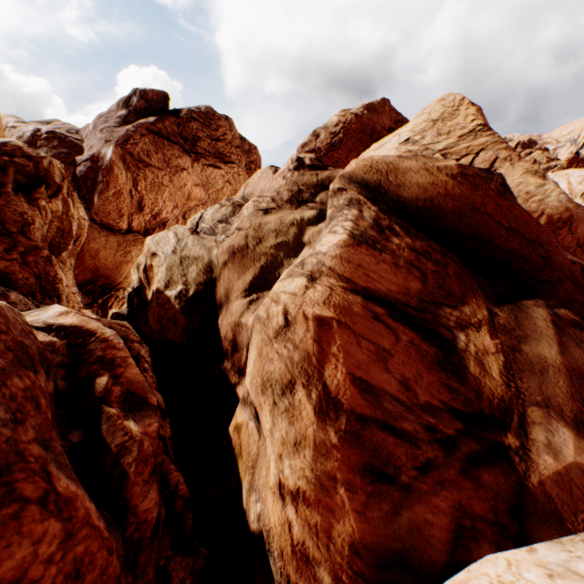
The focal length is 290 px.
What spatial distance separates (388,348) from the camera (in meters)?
5.02

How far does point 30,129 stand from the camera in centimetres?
2608

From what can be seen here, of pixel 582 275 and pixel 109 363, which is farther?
pixel 582 275

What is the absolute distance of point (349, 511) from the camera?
3.84m

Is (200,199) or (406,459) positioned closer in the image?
(406,459)

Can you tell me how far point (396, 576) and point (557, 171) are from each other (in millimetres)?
84726

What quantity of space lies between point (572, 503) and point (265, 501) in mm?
4632

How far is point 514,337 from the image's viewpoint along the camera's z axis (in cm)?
574

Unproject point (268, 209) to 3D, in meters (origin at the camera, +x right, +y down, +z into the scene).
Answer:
(-0.78, -2.76, 9.77)

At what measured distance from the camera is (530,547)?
112 inches

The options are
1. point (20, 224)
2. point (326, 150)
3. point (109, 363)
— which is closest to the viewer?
point (109, 363)

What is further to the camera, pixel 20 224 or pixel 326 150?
pixel 326 150

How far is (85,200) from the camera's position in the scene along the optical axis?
2458cm

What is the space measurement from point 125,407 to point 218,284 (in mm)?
4657

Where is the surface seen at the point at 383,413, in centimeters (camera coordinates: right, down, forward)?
(137, 182, 436)

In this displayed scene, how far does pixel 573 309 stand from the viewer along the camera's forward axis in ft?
21.2

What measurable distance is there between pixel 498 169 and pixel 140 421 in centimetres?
3924

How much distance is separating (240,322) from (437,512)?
5213 millimetres

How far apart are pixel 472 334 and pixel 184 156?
1147 inches

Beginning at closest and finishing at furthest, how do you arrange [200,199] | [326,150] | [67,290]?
[67,290] → [200,199] → [326,150]

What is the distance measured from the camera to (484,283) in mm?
6457

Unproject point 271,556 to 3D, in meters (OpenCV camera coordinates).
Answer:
(-0.30, 3.89, 4.30)

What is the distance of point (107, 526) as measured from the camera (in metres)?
2.96
